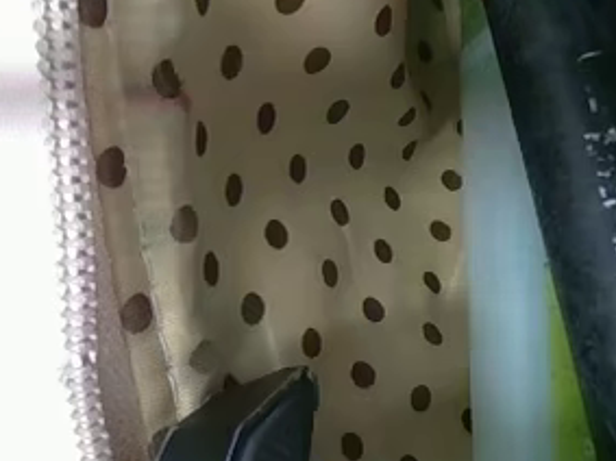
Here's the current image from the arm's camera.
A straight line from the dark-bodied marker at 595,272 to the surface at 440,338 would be 0.03 metres long.
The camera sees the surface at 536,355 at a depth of 0.11 metres.
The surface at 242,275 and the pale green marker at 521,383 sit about 0.04 metres from each other.
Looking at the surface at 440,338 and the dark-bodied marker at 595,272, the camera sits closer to the dark-bodied marker at 595,272.
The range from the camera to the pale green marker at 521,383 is 0.11 metres.
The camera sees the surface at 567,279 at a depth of 0.11 metres.
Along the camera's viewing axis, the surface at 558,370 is 0.11 metres out.
